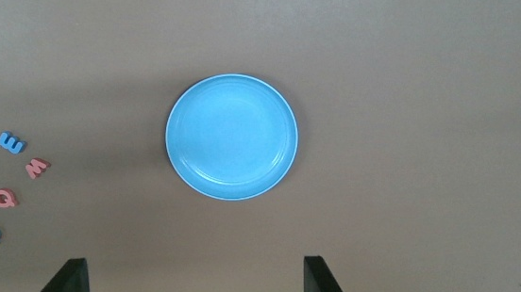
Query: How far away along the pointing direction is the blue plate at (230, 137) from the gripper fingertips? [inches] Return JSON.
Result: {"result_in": 15.9}
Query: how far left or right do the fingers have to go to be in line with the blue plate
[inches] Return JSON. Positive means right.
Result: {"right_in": 1.2}
